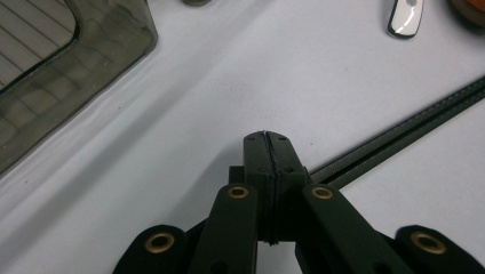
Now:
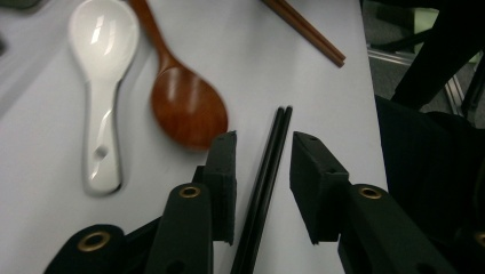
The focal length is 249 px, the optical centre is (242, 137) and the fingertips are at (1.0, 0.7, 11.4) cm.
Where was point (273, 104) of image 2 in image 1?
out of view
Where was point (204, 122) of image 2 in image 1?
out of view
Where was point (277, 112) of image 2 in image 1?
out of view
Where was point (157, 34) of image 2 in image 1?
out of view
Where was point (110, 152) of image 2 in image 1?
[421, 3]
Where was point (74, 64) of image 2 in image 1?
out of view
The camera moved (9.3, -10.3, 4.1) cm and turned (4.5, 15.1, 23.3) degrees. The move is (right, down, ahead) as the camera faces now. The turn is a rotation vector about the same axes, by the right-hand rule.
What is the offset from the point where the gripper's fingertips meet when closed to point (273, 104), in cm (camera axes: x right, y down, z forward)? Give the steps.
Match in image 1: out of view, so can't triangulate
Depth ~ 17.2 cm
Right of the camera = (x - centre x) * depth / focal length = (273 - 242) * 17.2 / 249 = 2.1 cm
Down from the camera = (y - centre y) * depth / focal length = (104 - 137) * 17.2 / 249 = -2.3 cm
Offset = (right, down, depth) - fingertips = (2.1, -2.3, 17.2) - (1.0, 0.7, 11.4) = (1.1, -3.0, 5.8) cm
Between the fingers? no
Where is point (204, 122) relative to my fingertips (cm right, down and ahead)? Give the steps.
Match in image 1: out of view, so can't triangulate
Depth ~ 13.9 cm
Right of the camera = (x - centre x) * depth / focal length = (204 - 242) * 13.9 / 249 = -2.1 cm
Down from the camera = (y - centre y) * depth / focal length = (122 - 137) * 13.9 / 249 = -0.8 cm
Offset = (right, down, depth) - fingertips = (-2.1, -0.8, 13.9) - (1.0, 0.7, 11.4) = (-3.1, -1.5, 2.5) cm
Between the fingers? no
